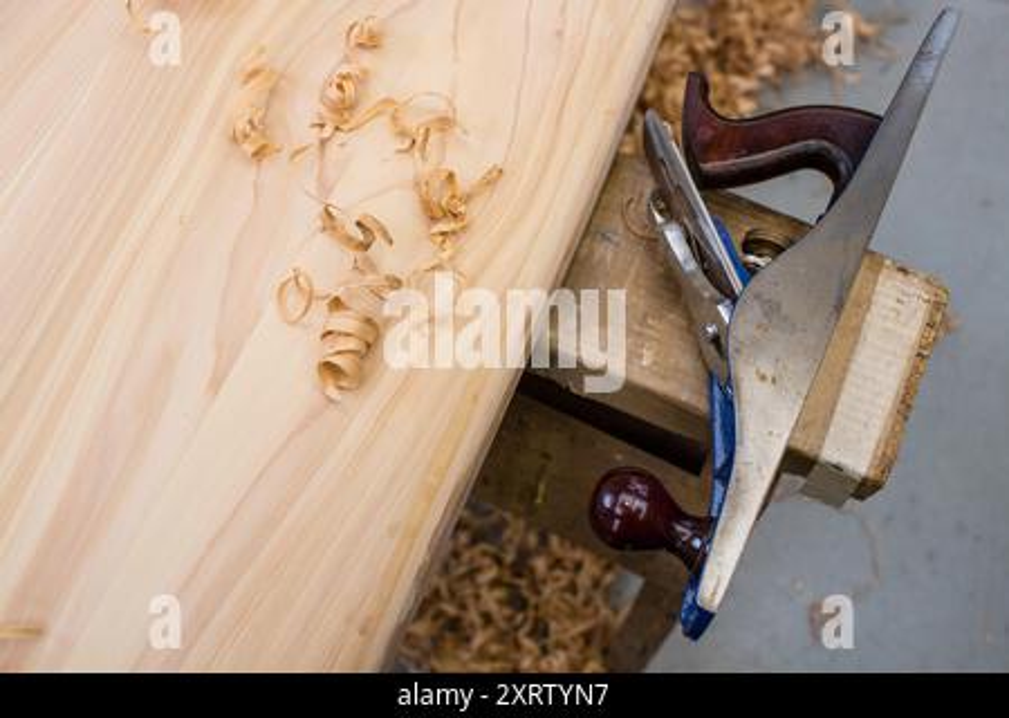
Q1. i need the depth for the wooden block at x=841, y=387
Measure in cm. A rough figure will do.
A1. 78 cm.

